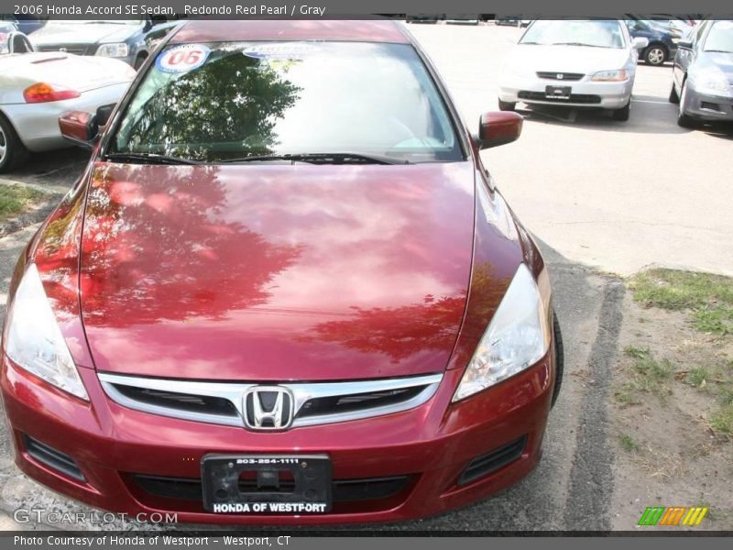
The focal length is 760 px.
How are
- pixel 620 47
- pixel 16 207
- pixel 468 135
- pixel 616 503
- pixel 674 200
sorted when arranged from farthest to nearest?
1. pixel 620 47
2. pixel 674 200
3. pixel 16 207
4. pixel 468 135
5. pixel 616 503

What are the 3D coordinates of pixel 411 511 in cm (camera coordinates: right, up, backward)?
(13, -67, -214)

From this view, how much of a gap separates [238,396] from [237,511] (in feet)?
1.06

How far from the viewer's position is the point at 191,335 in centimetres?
215

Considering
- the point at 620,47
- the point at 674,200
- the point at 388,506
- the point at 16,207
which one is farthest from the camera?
the point at 620,47

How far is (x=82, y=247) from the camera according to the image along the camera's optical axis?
256 centimetres

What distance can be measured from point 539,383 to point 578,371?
1356mm

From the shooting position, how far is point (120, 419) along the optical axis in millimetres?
2047

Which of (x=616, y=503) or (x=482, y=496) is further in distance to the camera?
(x=616, y=503)

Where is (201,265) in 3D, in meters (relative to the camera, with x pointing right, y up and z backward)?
(-0.53, 0.03, -2.42)

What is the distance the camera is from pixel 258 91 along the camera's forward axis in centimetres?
346

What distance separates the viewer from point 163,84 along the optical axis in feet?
11.7

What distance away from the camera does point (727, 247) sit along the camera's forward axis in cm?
536

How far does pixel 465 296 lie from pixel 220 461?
88cm

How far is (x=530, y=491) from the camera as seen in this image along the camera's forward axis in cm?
272

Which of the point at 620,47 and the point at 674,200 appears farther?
the point at 620,47

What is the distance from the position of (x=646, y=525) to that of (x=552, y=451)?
1.53 ft

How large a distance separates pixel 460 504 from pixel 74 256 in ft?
4.82

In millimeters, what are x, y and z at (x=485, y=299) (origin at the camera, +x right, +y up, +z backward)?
(368, -75, -2355)

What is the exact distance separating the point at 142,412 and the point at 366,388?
2.00ft

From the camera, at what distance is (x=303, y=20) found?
4.06m

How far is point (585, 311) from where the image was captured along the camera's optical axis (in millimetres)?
4180

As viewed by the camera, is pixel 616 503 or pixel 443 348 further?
pixel 616 503
